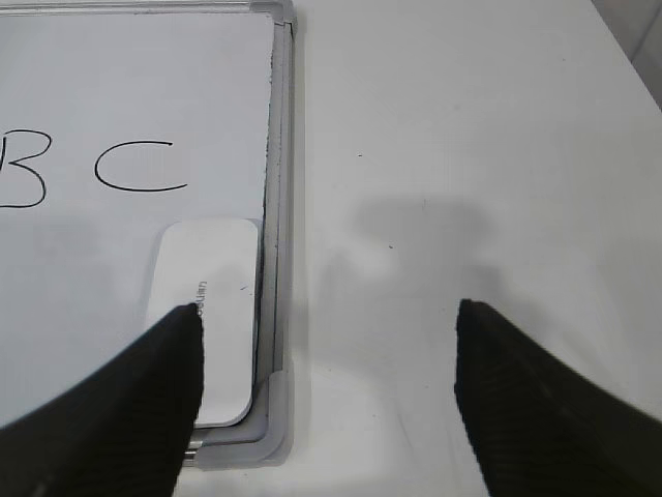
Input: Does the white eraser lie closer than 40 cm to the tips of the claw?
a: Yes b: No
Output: a
